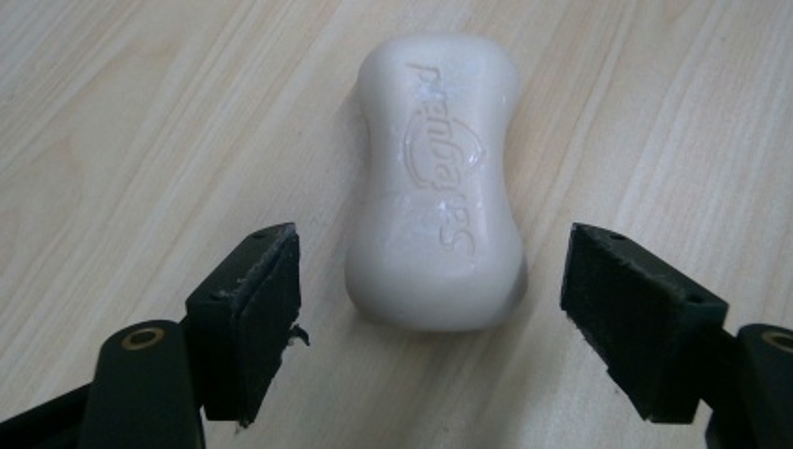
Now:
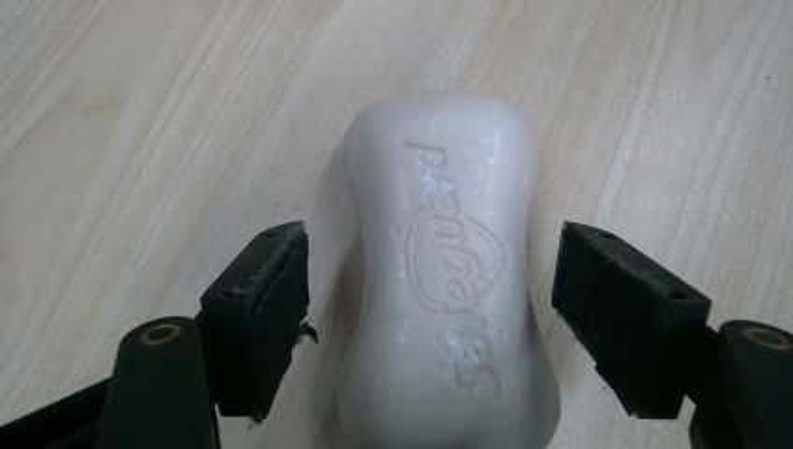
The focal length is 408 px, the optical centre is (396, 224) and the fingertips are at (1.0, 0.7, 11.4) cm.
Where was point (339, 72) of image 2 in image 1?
[357, 29]
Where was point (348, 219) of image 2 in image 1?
[359, 145]
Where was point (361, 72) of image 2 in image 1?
[376, 29]
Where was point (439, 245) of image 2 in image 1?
[431, 139]
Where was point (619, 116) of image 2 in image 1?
[593, 69]
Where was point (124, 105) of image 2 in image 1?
[177, 53]
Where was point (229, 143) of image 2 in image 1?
[262, 83]
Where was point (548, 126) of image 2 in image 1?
[531, 75]
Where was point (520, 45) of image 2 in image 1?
[510, 10]
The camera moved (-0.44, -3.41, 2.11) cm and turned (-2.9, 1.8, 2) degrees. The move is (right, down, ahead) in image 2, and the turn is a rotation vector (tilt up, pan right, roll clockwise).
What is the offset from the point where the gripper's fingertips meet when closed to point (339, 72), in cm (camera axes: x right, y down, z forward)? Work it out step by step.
Same point in image 1: (357, 29)
Lens distortion: small
With the camera's turn undone = (357, 29) rotated by (2.9, -1.8, -2) degrees = (335, 4)
Parallax in y = 4 - 72 = -68 px
Pixels from centre = 4 - 224 = -220 px
Depth = (focal length * move down - pixels from centre * move ahead) / parallax = (408 * (-3.41) - (-220) * 2.11) / (-68) = (-1391.28 - (-464.2)) / (-68) = -927.08 / (-68) = 13.6 cm
Right of the camera = (x - centre x) * depth / focal length = (339 - 396) * 13.6 / 408 = -1.9 cm
Down from the camera = (y - centre y) * depth / focal length = (72 - 224) * 13.6 / 408 = -5.1 cm
Offset = (right, down, depth) - fingertips = (-1.9, -5.1, 13.6) - (1.0, 0.7, 11.4) = (-2.9, -5.8, 2.2) cm
Between the fingers? no
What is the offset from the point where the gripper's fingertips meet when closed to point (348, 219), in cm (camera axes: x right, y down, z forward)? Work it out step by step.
Same point in image 1: (359, 145)
Lens distortion: small
With the camera's turn undone = (359, 145) rotated by (2.9, -1.8, -2) degrees = (342, 125)
Parallax in y = 125 - 219 = -94 px
Pixels from centre = 125 - 224 = -99 px
Depth = (focal length * move down - pixels from centre * move ahead) / parallax = (408 * (-3.41) - (-99) * 2.11) / (-94) = (-1391.28 - (-208.89)) / (-94) = -1182.39 / (-94) = 12.6 cm
Right of the camera = (x - centre x) * depth / focal length = (348 - 396) * 12.6 / 408 = -1.5 cm
Down from the camera = (y - centre y) * depth / focal length = (219 - 224) * 12.6 / 408 = -0.2 cm
Offset = (right, down, depth) - fingertips = (-1.5, -0.2, 12.6) - (1.0, 0.7, 11.4) = (-2.5, -0.9, 1.2) cm
Between the fingers? maybe
